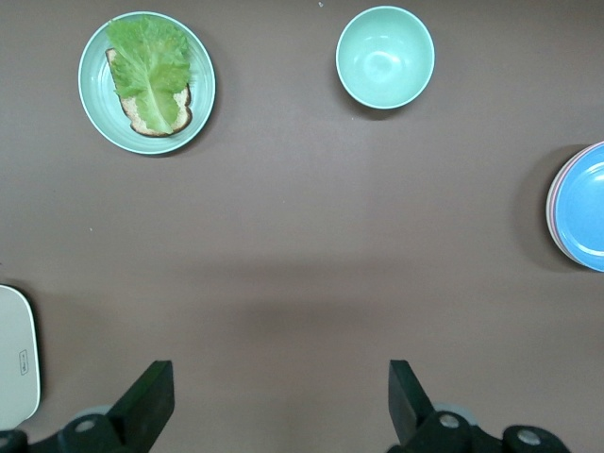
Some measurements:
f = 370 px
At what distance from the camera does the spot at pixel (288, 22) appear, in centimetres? Approx. 54 cm
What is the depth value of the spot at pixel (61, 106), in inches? Approx. 22 in
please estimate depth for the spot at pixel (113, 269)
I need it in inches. Approx. 23 in
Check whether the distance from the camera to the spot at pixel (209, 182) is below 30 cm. No
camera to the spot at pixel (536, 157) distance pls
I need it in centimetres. Approx. 56 cm
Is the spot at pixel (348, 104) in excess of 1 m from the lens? No
